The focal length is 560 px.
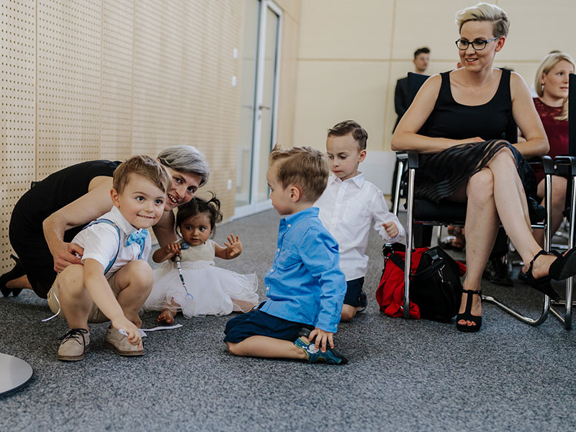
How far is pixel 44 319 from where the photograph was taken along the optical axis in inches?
75.3

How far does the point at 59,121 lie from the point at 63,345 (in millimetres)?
1358

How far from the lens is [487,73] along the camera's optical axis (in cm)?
230

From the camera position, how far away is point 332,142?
2061mm

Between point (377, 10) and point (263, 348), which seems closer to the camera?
point (263, 348)

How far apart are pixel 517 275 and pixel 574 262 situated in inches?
60.9

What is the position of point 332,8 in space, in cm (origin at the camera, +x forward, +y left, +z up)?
(654, -52, 245)

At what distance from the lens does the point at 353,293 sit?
6.72 ft

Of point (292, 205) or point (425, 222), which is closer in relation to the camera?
point (292, 205)

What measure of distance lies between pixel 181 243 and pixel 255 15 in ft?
12.4

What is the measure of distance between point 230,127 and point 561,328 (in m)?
3.32

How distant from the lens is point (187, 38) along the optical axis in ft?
12.6

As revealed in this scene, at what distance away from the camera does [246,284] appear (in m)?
2.22

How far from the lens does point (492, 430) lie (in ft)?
4.03

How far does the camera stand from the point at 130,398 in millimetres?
1314

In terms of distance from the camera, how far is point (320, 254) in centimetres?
154

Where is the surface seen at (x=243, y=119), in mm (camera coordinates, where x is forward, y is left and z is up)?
(5311, 429, 924)

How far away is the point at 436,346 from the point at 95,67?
2121 mm

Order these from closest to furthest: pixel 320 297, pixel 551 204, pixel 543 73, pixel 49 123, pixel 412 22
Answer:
pixel 320 297 → pixel 551 204 → pixel 49 123 → pixel 543 73 → pixel 412 22

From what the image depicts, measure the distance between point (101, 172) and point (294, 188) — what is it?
2.34 feet

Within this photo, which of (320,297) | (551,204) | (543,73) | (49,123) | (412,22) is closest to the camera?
(320,297)

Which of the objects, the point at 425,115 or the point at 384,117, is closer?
the point at 425,115

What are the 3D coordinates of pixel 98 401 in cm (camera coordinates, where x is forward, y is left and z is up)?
(129, 44, -43)
